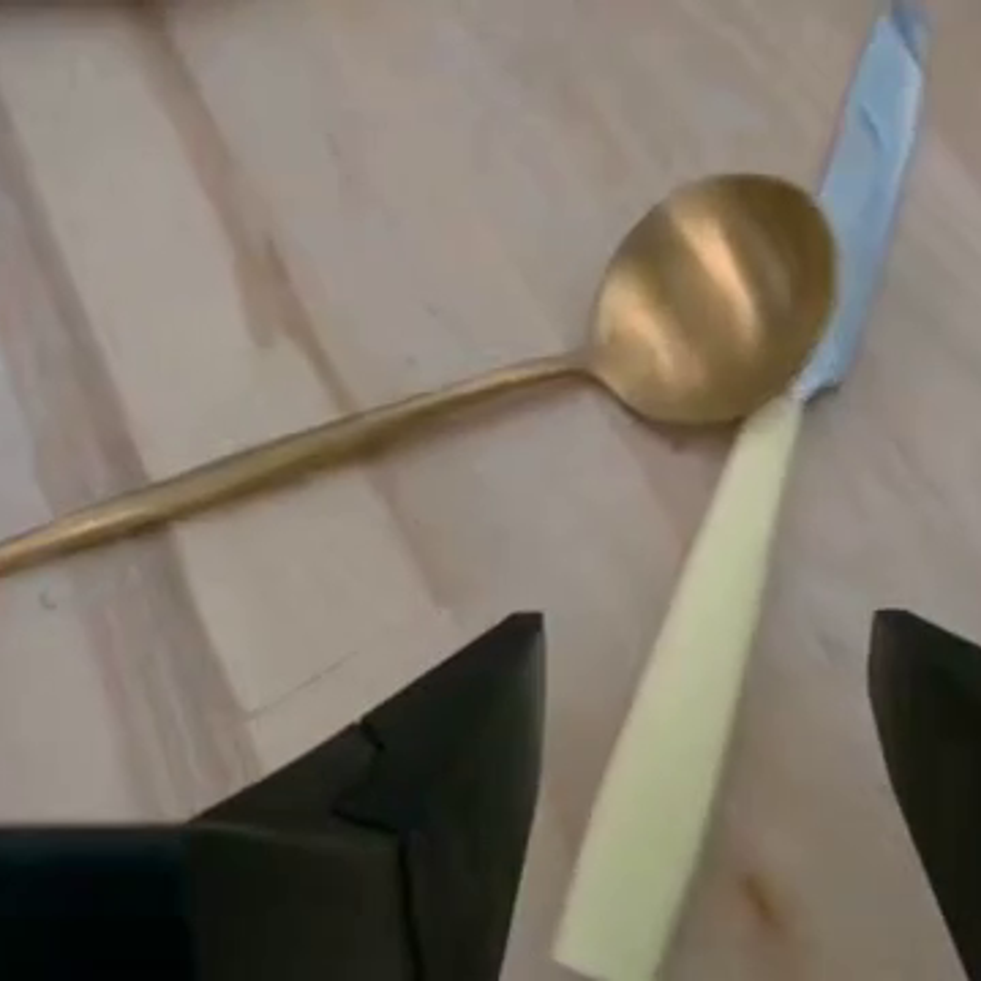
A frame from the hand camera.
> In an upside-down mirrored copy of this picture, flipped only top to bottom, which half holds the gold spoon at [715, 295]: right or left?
Right
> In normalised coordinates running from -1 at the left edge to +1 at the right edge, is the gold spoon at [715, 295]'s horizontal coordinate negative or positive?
Positive
